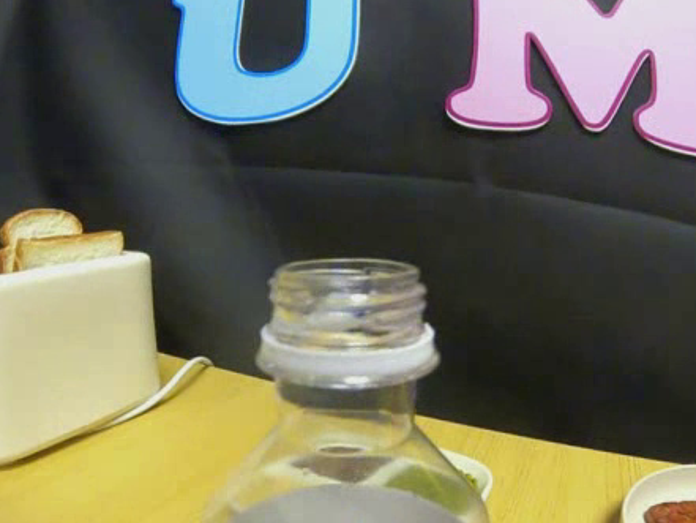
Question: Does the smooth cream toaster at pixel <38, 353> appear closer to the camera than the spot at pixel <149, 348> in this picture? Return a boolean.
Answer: True

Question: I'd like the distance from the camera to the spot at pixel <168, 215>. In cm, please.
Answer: 68.8 centimetres.

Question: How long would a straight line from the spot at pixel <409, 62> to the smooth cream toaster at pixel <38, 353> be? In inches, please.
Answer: 19.7 inches.

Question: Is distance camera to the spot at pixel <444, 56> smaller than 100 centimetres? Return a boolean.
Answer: True

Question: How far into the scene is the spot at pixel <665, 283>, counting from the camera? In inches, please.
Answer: 17.8 inches.

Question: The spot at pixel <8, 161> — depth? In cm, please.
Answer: 84.3 centimetres.

